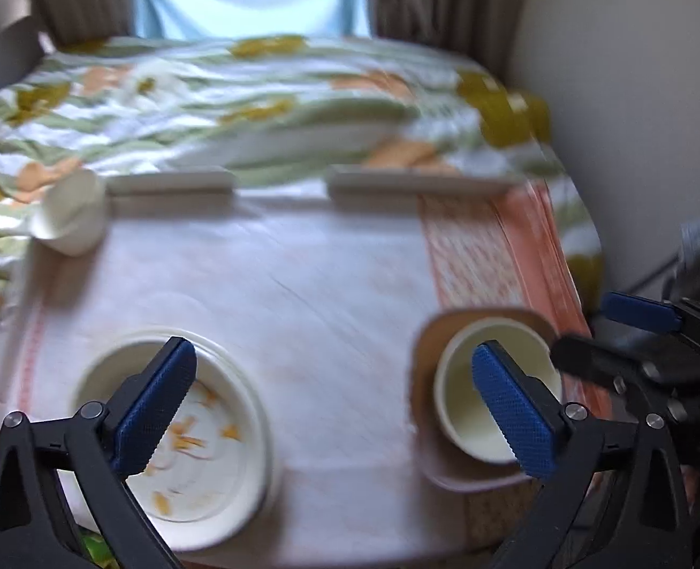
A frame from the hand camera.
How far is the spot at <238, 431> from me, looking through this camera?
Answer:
approximately 22.4cm
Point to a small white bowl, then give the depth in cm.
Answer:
<70, 214>, 31.3cm
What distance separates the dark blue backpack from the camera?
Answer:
The camera can't see the dark blue backpack from here.
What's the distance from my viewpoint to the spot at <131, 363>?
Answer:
approximately 22.5cm
